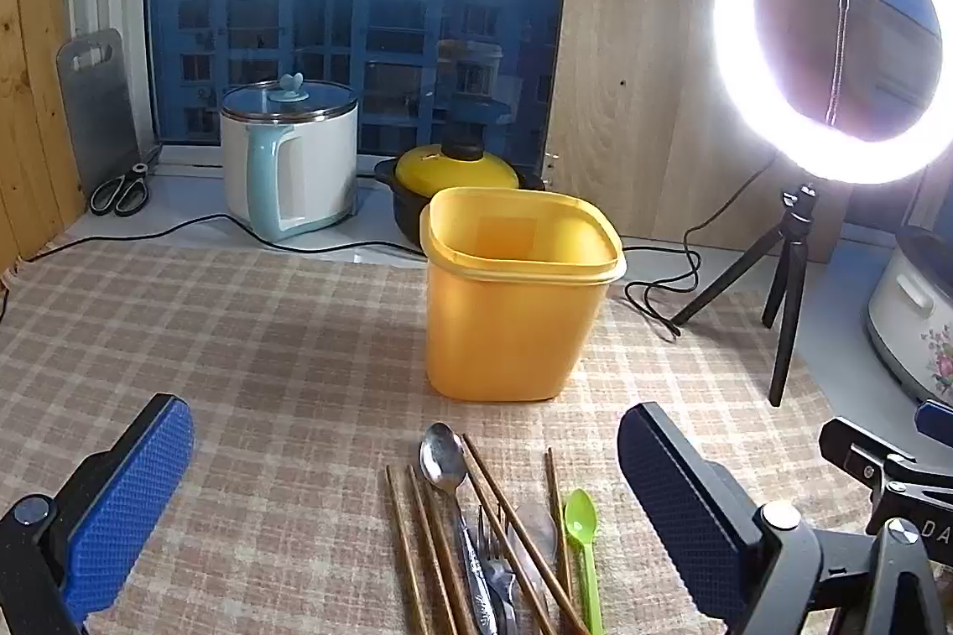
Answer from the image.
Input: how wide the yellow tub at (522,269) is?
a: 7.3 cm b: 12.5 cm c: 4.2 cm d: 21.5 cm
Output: b
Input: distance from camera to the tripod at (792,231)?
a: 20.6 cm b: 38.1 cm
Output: b
